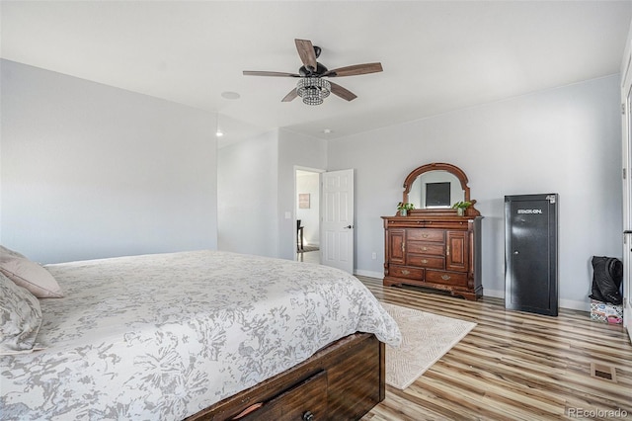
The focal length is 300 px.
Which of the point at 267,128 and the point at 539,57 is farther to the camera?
the point at 267,128

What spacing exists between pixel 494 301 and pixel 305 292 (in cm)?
341

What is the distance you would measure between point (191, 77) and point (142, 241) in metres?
2.00

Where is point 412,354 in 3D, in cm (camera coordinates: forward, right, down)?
(242, 76, 114)

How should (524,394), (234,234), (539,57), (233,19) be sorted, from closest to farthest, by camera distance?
(524,394) < (233,19) < (539,57) < (234,234)

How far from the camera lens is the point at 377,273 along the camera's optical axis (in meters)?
5.35

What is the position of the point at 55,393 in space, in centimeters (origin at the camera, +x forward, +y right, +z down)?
(76, -65, 46)

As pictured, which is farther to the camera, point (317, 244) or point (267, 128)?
point (317, 244)

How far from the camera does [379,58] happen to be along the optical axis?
288cm

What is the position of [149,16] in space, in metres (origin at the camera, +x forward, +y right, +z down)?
(2.29, -1.25, -1.46)

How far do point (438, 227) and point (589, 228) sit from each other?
1.58m

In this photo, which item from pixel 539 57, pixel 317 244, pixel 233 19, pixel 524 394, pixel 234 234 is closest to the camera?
pixel 524 394

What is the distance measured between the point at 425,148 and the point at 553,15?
101 inches

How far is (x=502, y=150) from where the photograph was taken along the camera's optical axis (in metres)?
4.05

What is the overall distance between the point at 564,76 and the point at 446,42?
1.76 metres

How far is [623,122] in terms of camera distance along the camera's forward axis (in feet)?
9.61

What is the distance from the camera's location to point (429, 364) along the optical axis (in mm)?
2258

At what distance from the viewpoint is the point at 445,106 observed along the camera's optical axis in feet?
13.9

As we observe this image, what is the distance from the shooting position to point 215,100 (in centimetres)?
395

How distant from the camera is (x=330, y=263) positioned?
595 centimetres

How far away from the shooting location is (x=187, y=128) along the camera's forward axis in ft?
13.7

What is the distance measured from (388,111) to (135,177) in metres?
3.47

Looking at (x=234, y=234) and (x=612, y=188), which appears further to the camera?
(x=234, y=234)
